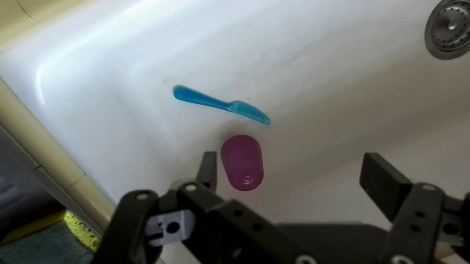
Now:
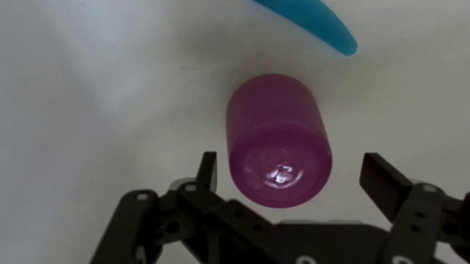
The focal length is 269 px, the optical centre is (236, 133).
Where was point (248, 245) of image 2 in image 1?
on the gripper
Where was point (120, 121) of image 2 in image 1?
[171, 165]
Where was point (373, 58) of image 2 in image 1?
[278, 123]
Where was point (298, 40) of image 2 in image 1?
[246, 121]
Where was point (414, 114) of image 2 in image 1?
[300, 142]
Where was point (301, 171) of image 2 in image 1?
[253, 177]
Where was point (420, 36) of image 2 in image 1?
[295, 113]
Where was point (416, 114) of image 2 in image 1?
[301, 141]
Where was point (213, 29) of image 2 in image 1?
[210, 122]
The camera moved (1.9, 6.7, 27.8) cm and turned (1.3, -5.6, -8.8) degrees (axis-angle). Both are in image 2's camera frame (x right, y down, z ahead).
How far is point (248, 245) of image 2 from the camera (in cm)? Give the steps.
In image 1: it moves with the camera, so can't triangulate
Depth by eye ≈ 7.8 cm
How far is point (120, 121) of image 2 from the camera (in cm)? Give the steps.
In image 1: (171, 165)
Lens distortion: small
Without the rotation = (171, 165) rotated by (-1.3, 5.6, 8.8) degrees = (194, 162)
Shift in x = 194 - 120 = 74 px
Pixels from centre = 194 - 236 = -42 px
Depth = (focal length * move right - pixels from centre * move ahead) / shift = (269 * 1.9 - (-42) * 27.8) / 74 = (511.1 - (-1167.6)) / 74 = 1678.7 / 74 = 22.7 cm
